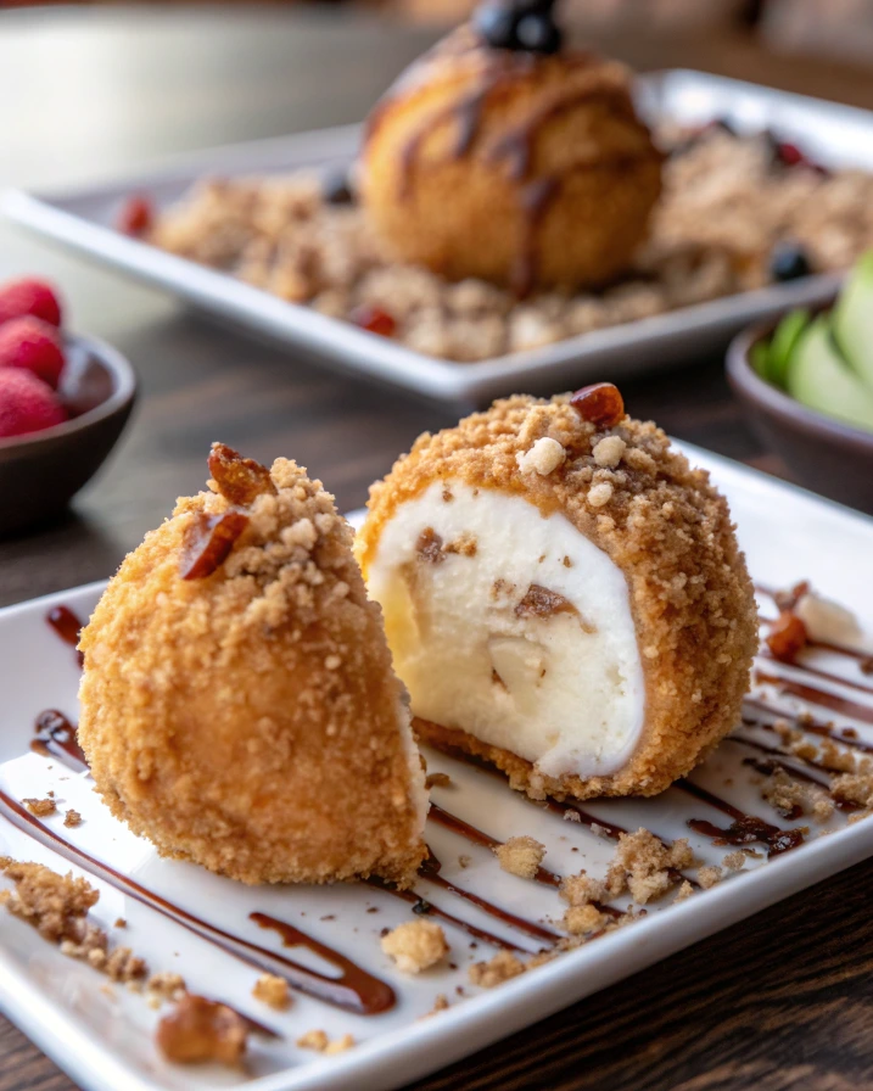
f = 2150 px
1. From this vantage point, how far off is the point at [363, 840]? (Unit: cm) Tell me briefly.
33.6 centimeters or so.
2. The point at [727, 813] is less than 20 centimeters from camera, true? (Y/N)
N
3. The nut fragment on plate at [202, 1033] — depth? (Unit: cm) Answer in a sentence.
That's 29.8 centimeters.
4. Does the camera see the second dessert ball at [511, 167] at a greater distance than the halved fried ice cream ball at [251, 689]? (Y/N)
Y
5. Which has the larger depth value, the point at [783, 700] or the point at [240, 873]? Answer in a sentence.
That's the point at [783, 700].
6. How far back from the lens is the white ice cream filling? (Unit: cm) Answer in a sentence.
Its depth is about 36.7 centimeters.
